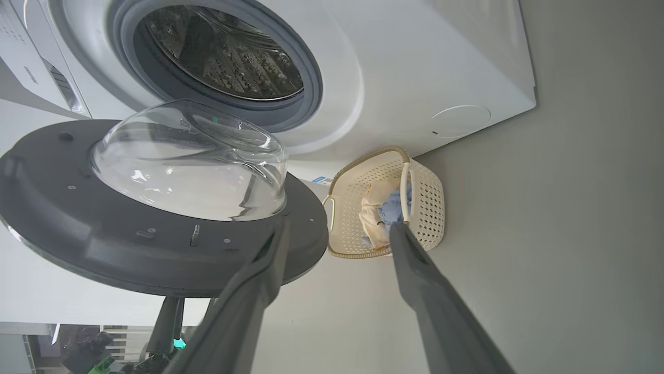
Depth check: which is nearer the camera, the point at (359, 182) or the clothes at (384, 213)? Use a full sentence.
The point at (359, 182) and the clothes at (384, 213) differ in depth, and the closer of them is the clothes at (384, 213).
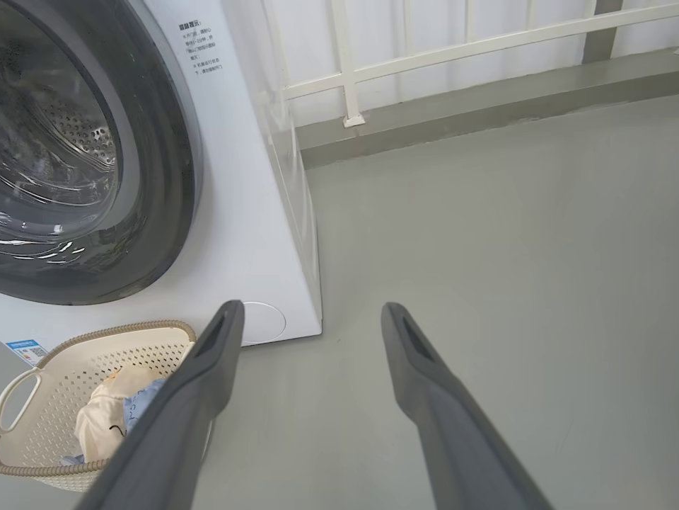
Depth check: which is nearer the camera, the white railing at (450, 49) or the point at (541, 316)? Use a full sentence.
The white railing at (450, 49) and the point at (541, 316) differ in depth, and the closer of them is the point at (541, 316).
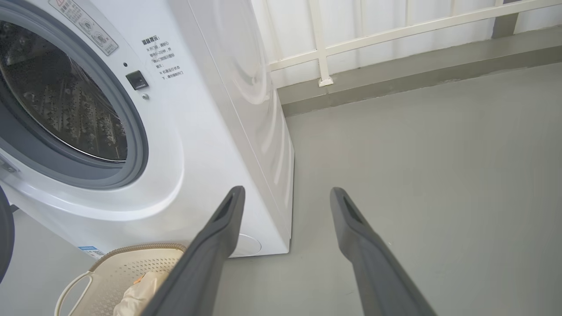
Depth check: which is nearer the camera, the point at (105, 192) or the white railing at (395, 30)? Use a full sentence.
The point at (105, 192) and the white railing at (395, 30) differ in depth, and the closer of them is the point at (105, 192).
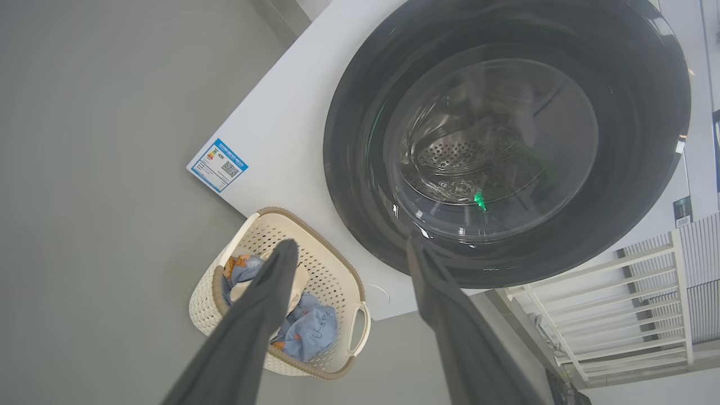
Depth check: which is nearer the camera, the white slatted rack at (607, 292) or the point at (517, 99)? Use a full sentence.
The white slatted rack at (607, 292) and the point at (517, 99) differ in depth, and the closer of them is the point at (517, 99).
